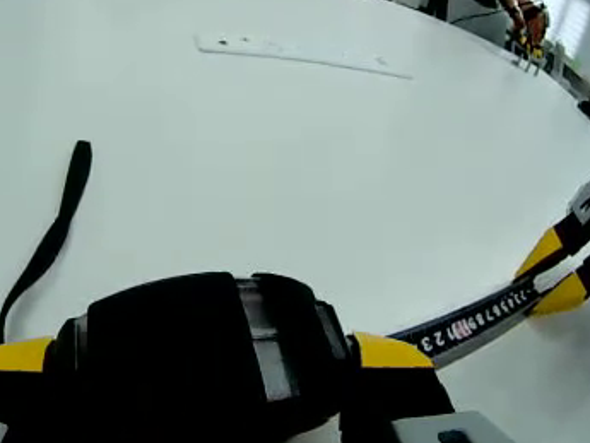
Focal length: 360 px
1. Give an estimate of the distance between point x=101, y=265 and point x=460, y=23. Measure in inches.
59.3 inches
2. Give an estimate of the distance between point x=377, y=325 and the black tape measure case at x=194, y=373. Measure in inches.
5.7 inches
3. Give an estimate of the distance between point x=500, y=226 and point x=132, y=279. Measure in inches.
12.1 inches
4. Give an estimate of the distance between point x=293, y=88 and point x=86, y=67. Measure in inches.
8.2 inches
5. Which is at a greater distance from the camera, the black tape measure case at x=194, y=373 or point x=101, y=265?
Point x=101, y=265
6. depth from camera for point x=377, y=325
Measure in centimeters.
19.6 centimeters
